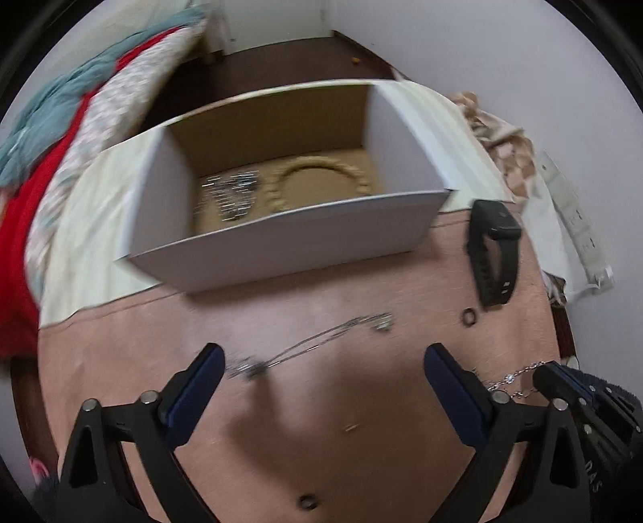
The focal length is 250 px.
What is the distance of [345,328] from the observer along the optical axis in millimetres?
156

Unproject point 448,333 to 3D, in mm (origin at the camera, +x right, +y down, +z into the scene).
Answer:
(87, 42, 152)

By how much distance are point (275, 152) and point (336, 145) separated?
5.6 centimetres

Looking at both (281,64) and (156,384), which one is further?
(281,64)

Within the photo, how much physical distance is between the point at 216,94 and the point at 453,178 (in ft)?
4.79

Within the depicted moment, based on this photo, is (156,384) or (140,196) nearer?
(140,196)

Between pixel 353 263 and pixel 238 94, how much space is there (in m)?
1.37

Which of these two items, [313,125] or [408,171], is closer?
[408,171]

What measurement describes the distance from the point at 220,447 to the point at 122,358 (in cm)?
11.0

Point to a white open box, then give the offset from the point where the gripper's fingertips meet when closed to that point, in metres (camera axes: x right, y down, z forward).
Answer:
[289, 241], offset (-0.017, -0.051, -0.004)

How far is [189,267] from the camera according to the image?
12.6 centimetres

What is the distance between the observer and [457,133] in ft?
0.74

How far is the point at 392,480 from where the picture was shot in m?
0.12

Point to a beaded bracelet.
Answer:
(322, 178)

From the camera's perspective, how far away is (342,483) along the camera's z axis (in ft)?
0.39

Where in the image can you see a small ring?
(306, 501)

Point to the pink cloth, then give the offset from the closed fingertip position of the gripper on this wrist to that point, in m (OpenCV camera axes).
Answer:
[361, 289], offset (0.026, -0.023, 0.035)

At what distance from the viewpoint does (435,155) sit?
8.37 inches

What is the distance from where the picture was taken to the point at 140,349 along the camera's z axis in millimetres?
149

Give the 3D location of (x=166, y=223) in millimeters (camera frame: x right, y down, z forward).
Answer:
(-113, -36, 149)

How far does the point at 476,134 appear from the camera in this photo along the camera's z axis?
49.6 cm

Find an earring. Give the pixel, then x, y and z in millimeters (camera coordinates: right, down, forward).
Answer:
(352, 427), at (18, 97, 132)

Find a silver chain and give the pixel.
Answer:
(231, 193)
